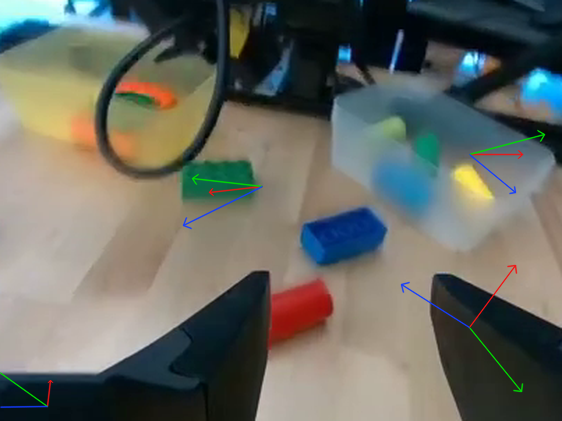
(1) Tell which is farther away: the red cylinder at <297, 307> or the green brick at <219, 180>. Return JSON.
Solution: {"result": "green brick"}
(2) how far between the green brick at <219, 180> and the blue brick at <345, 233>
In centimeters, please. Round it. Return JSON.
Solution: {"result_cm": 12}
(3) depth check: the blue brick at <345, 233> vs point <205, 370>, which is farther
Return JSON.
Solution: {"result": "blue brick at <345, 233>"}
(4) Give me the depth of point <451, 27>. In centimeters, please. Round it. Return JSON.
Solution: {"result_cm": 72}
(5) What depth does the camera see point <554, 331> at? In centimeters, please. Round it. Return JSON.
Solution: {"result_cm": 7}
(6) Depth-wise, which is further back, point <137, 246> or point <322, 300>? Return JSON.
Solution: {"result": "point <137, 246>"}
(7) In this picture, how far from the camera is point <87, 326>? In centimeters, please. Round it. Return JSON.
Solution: {"result_cm": 30}
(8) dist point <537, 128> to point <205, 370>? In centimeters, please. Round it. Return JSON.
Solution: {"result_cm": 58}
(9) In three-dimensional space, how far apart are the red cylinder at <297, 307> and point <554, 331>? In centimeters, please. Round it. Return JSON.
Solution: {"result_cm": 23}
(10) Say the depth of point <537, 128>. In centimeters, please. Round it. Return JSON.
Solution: {"result_cm": 53}
